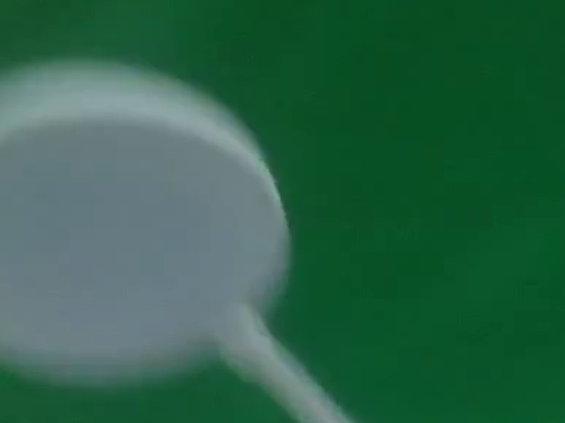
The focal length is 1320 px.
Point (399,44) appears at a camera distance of 44.9 cm.
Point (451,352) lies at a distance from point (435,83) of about 11.6 cm.
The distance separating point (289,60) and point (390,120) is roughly 4.2 cm.
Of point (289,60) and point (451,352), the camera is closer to point (289,60).
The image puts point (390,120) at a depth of 46.2 cm.
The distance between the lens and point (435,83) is 45.8 cm.
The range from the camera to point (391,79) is 45.5 cm.
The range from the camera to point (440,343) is 51.4 cm.
